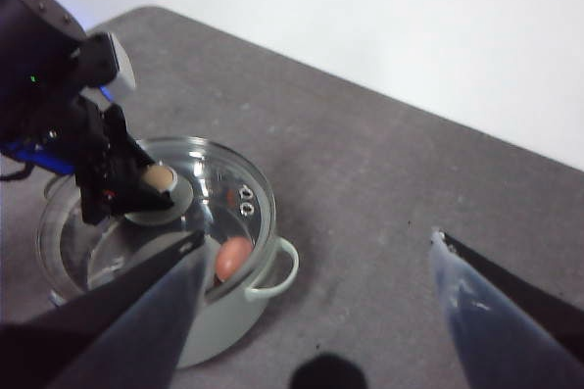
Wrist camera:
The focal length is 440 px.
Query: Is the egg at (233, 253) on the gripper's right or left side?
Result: Left
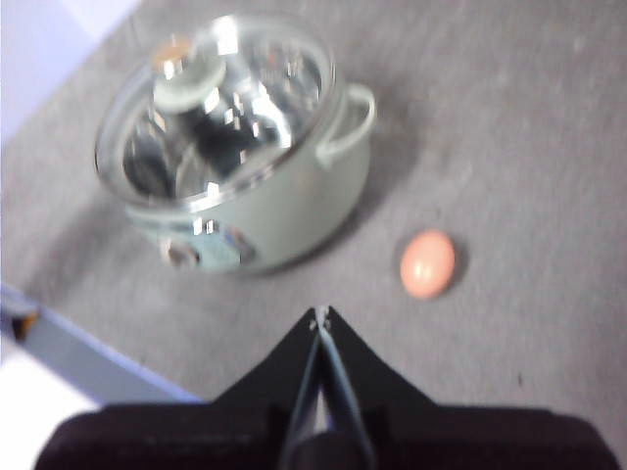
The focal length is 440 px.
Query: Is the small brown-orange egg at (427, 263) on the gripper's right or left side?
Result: Right
